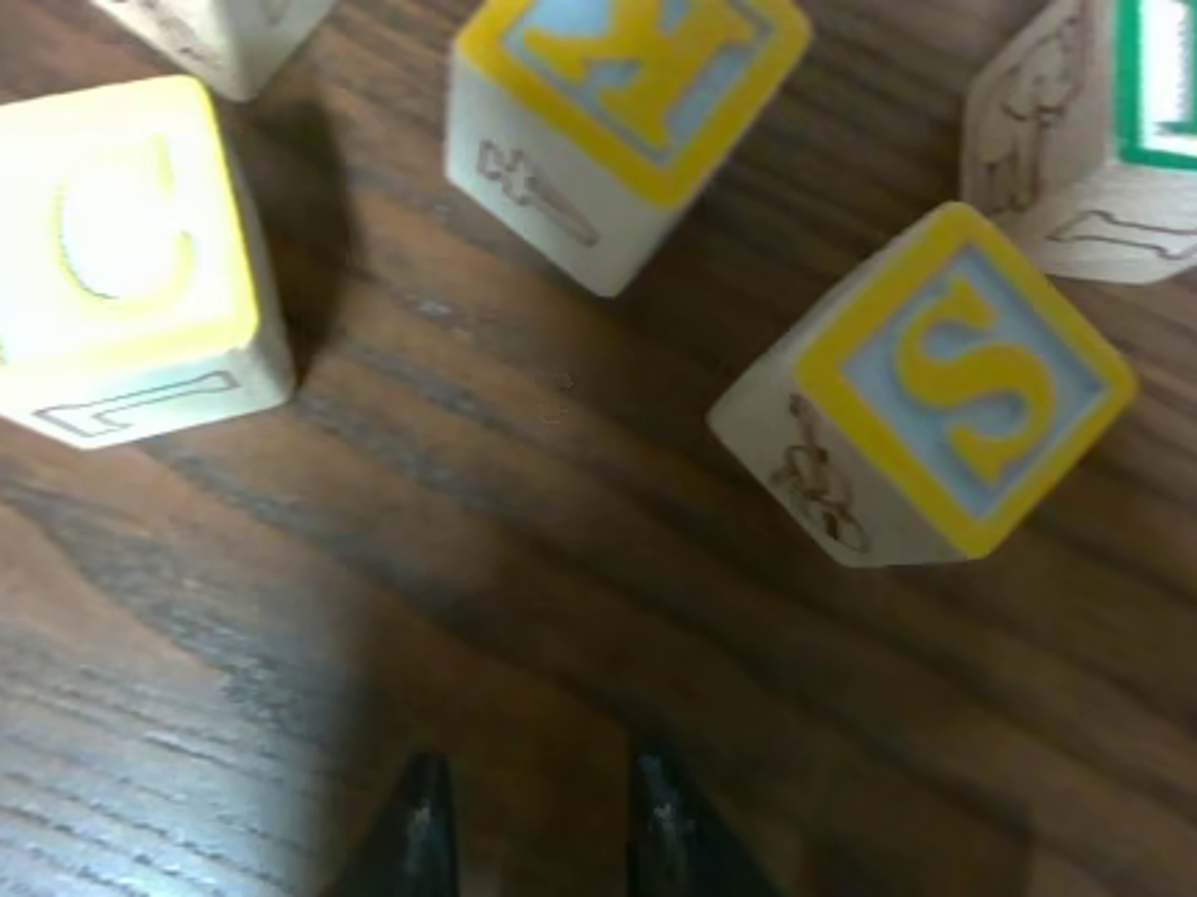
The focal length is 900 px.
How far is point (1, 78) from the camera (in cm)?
12.0
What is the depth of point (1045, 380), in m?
0.098
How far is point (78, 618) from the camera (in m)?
0.113
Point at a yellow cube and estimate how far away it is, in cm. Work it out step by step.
Position in the image: (921, 411)
Opposite edges: (803, 525), (1052, 285)
Apparent size = √((1052 - 803)² + (525 - 285)²) = 346 px
True size ≈ 4.0 cm
Distance from the camera = focal length × true size / apparent size = 900 × 4.0 / 346 = 10.4 cm
